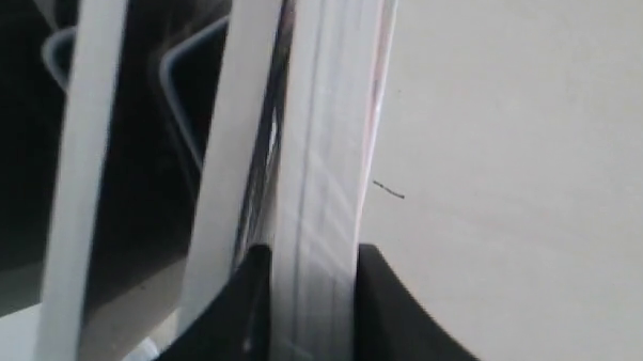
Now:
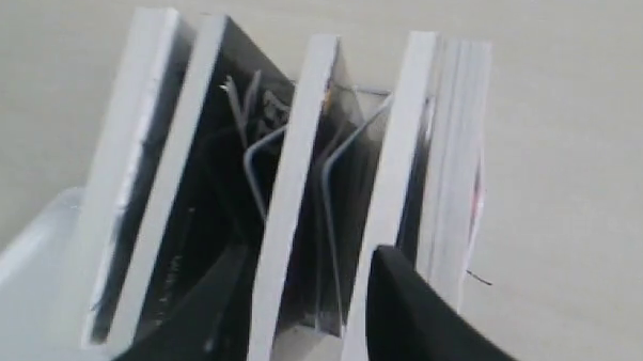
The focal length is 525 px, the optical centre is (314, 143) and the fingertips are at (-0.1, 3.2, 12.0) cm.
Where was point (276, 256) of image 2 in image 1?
[76, 194]
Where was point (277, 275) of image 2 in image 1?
[79, 215]
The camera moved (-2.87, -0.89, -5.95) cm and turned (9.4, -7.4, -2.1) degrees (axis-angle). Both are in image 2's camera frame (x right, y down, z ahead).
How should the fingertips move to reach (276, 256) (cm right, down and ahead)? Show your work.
Match in image 1: (76, 194)
Lens distortion: small
Without the rotation = (76, 194) rotated by (-9.4, 7.4, 2.1) degrees = (145, 271)
Disparity in x = 145 - 276 = -131 px
Pixels from centre = 145 - 314 = -169 px
Depth = (focal length × move right - pixels from centre × move ahead) / disparity = (525 × (-2.87) - (-169) × (-5.95)) / (-131) = (-1506.75 - 1005.55) / (-131) = -2512.3 / (-131) = 19.2 cm
Right of the camera = (x - centre x) × depth / focal length = (276 - 314) × 19.2 / 525 = -1.4 cm
Down from the camera = (y - centre y) × depth / focal length = (256 - 143) × 19.2 / 525 = 4.1 cm
Offset = (right, down, depth) - fingertips = (-1.4, 4.1, 19.2) - (-0.1, 3.2, 12.0) = (-1.3, 0.9, 7.2) cm
Is that point where the fingertips would close? no
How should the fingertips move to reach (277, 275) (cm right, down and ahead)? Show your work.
Match in image 1: (79, 215)
Lens distortion: small
Without the rotation = (79, 215) rotated by (-9.4, 7.4, 2.1) degrees = (146, 292)
Disparity in x = 146 - 277 = -131 px
Pixels from centre = 146 - 314 = -168 px
Depth = (focal length × move right - pixels from centre × move ahead) / disparity = (525 × (-2.87) - (-168) × (-5.95)) / (-131) = (-1506.75 - 999.6) / (-131) = -2506.35 / (-131) = 19.1 cm
Right of the camera = (x - centre x) × depth / focal length = (277 - 314) × 19.1 / 525 = -1.3 cm
Down from the camera = (y - centre y) × depth / focal length = (275 - 143) × 19.1 / 525 = 4.8 cm
Offset = (right, down, depth) - fingertips = (-1.3, 4.8, 19.1) - (-0.1, 3.2, 12.0) = (-1.2, 1.6, 7.1) cm
Is that point where the fingertips would close? no
